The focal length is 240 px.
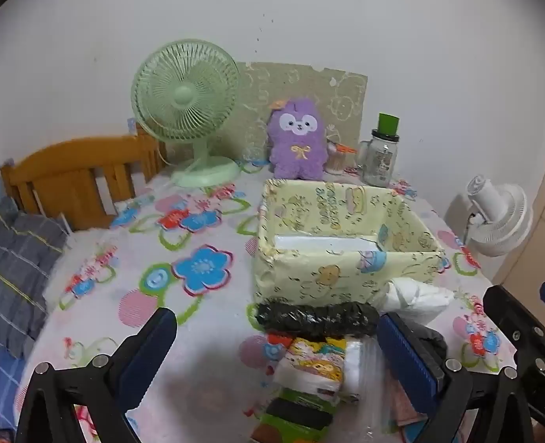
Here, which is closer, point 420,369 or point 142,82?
point 420,369

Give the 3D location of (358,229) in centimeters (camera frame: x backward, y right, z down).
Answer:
(-35.8, 13.3, 1.1)

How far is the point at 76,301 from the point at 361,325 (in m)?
0.36

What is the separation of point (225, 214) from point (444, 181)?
76.6 centimetres

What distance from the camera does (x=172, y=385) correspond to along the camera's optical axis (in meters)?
0.18

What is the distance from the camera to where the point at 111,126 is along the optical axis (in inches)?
23.32

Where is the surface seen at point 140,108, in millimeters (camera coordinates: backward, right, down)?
(-388, -257, -227)

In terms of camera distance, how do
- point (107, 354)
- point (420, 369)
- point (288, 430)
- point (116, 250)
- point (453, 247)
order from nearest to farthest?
point (420, 369), point (288, 430), point (107, 354), point (116, 250), point (453, 247)

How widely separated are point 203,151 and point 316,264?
1.486 feet

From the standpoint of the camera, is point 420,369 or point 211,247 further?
point 211,247

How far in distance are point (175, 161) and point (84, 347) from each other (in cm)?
59.2

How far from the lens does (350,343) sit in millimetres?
214

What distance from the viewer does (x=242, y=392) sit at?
0.18m

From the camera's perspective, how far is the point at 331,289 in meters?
0.22

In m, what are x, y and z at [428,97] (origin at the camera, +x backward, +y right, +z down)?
(-0.557, 0.470, -0.391)

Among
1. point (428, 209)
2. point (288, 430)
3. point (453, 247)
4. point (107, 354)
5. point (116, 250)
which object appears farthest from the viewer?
point (428, 209)

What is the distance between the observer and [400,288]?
0.639 ft

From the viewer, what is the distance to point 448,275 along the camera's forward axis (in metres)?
0.31

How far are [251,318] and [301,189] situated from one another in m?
0.18

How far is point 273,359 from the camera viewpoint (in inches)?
8.36

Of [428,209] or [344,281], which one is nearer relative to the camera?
[344,281]

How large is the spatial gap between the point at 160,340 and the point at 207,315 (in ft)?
0.61

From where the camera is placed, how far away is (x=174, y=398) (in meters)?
0.17
